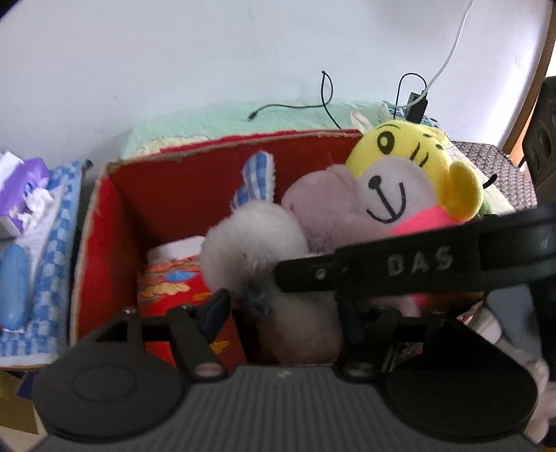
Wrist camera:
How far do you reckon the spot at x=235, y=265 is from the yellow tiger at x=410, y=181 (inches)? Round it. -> 5 inches.
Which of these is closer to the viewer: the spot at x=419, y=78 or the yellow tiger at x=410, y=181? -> The yellow tiger at x=410, y=181.
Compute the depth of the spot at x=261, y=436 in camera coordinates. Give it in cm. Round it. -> 4 centimetres.
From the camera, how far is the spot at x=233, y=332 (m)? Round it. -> 0.18 metres.
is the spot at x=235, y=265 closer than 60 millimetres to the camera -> No.
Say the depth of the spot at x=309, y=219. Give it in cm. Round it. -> 19 centimetres.
